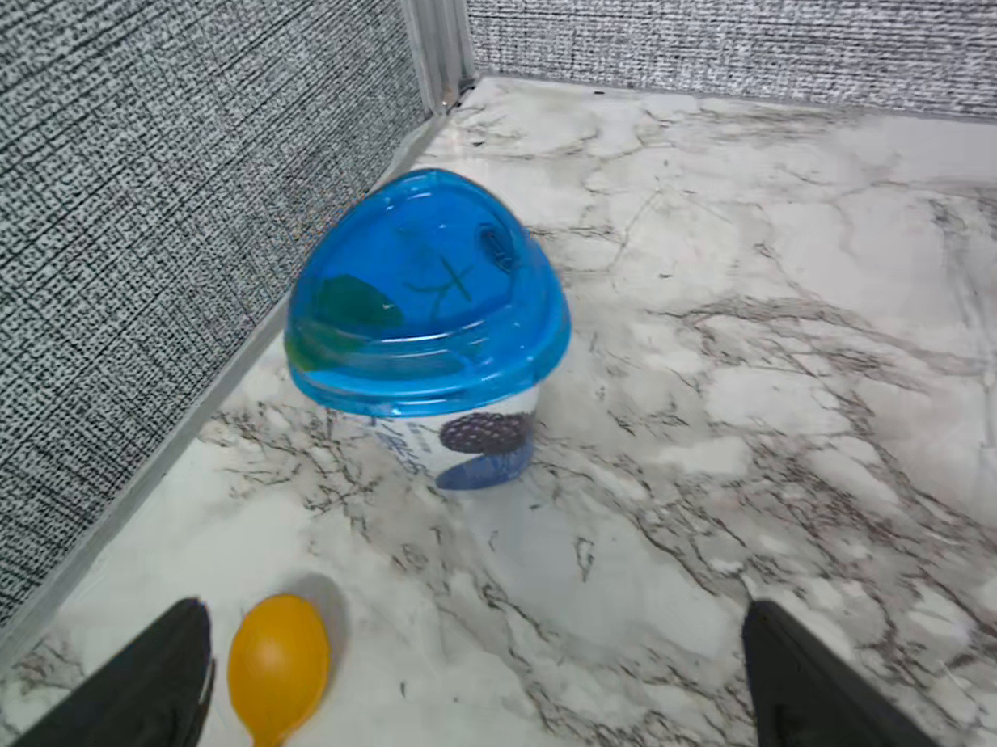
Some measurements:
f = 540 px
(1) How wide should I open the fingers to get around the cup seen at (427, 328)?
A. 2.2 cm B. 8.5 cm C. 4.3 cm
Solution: B.
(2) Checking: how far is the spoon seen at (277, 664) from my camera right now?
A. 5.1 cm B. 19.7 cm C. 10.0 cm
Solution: B.
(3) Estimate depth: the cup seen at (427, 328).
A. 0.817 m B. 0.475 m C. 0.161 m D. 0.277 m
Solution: C.
